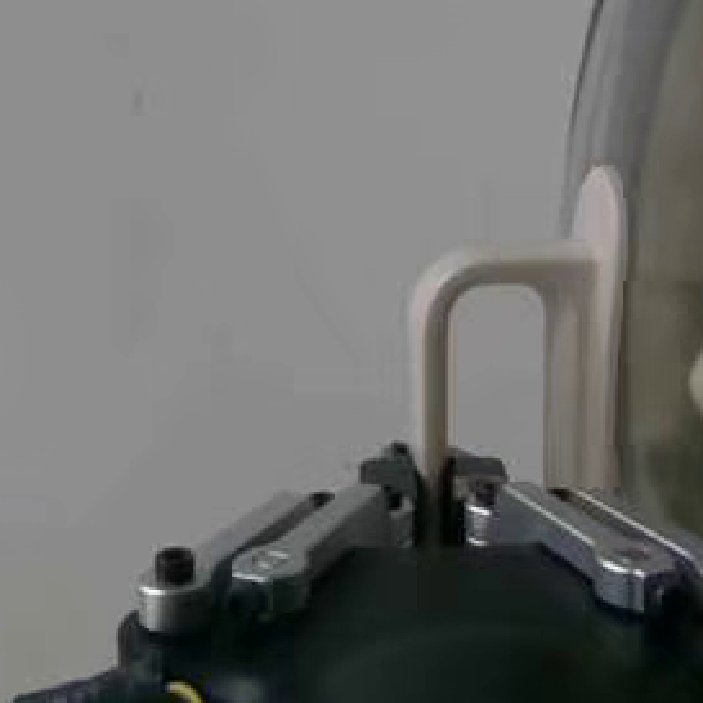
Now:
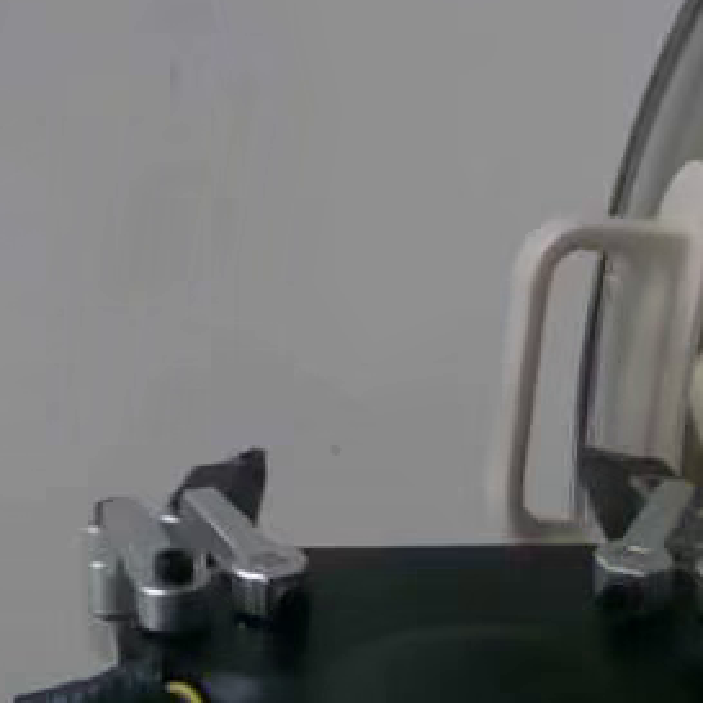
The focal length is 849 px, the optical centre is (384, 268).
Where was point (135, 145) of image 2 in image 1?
[111, 177]
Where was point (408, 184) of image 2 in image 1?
[395, 181]
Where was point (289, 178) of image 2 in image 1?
[272, 191]
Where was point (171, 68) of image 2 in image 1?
[137, 93]
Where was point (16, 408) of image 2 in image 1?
[28, 458]
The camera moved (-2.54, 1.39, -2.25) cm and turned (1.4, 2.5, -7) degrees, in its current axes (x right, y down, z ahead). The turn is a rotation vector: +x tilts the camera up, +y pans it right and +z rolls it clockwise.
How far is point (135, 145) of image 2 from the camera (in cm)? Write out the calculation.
Same point in image 1: (111, 177)
Lens distortion: small
Without the rotation = (111, 177) rotated by (-1.4, -2.5, 7) degrees = (83, 161)
Shift in x = 83 − 135 = -52 px
Pixels from centre = 83 − 384 = -301 px
Depth = (focal length × move right − pixels from centre × move ahead) / shift = (849 × (-2.54) − (-301) × (-2.25)) / (-52) = (-2156.46 − 677.25) / (-52) = -2833.71 / (-52) = 54.5 cm
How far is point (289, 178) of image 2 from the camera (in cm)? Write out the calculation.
Same point in image 1: (272, 191)
Lens distortion: small
Without the rotation = (272, 191) rotated by (-1.4, -2.5, 7) degrees = (243, 196)
Shift in x = 243 − 289 = -46 px
Pixels from centre = 243 − 384 = -141 px
Depth = (focal length × move right − pixels from centre × move ahead) / shift = (849 × (-2.54) − (-141) × (-2.25)) / (-46) = (-2156.46 − 317.25) / (-46) = -2473.71 / (-46) = 53.8 cm
